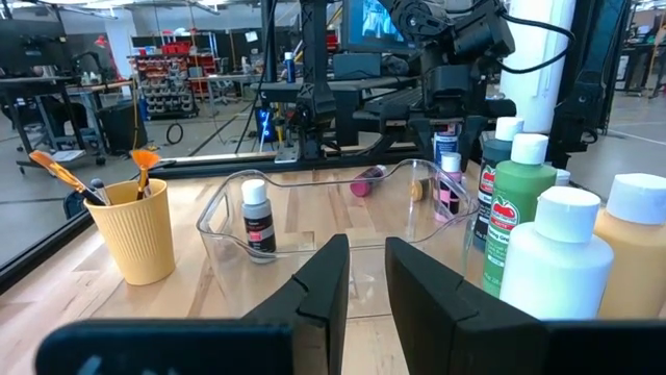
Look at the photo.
Question: In the approach direction, what's the distance between the fingertips and the orange cup at <130, 230> (metres)? Round it.
Answer: 0.23 m.

Question: The orange cup at <130, 230> is to the right of the end effector, true? Reply YES or NO.
Answer: NO.

